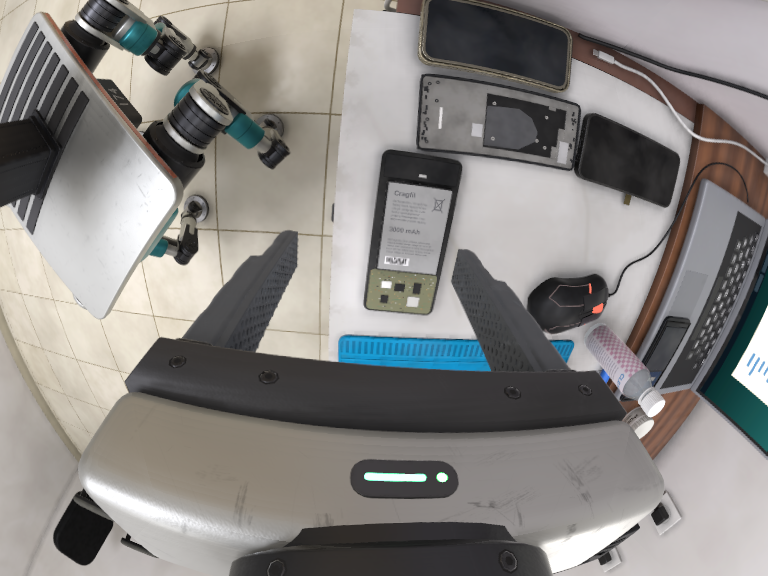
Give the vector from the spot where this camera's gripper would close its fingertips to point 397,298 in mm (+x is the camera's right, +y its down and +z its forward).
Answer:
(17, 29, 105)

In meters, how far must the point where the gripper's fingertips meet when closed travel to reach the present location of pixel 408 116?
0.128

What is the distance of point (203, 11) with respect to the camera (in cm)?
70.2

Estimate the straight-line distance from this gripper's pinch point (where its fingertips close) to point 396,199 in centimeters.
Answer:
8.0

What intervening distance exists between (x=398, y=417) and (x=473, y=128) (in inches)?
9.93

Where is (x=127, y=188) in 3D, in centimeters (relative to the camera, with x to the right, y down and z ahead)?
(-38.2, -14.8, 37.5)

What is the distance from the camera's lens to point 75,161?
0.341m

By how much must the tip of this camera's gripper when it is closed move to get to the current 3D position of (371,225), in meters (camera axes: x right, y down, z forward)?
(-0.007, -0.035, 0.079)

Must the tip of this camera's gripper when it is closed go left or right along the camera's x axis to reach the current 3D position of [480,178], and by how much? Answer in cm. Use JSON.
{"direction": "right", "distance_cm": 8.9}

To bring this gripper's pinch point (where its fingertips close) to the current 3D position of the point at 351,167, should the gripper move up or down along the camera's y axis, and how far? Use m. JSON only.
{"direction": "up", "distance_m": 0.081}

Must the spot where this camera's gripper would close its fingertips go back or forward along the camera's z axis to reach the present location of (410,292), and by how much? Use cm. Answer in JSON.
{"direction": "forward", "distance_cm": 10.3}

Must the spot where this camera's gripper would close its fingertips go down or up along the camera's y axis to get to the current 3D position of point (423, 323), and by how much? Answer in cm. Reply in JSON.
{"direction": "down", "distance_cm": 5.6}

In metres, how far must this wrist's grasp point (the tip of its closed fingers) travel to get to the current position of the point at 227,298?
0.109

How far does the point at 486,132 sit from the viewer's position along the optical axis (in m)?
0.250

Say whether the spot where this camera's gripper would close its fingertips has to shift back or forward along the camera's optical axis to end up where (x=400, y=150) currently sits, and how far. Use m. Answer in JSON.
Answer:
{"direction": "forward", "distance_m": 0.051}

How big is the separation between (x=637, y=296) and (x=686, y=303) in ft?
0.275

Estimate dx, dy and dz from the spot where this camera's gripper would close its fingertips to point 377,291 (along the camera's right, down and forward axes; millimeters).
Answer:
(-2, 23, 101)

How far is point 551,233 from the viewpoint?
0.295 metres

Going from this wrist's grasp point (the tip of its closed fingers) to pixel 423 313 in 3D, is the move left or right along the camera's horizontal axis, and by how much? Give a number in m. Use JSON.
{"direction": "right", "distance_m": 0.043}

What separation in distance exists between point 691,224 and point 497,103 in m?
0.284
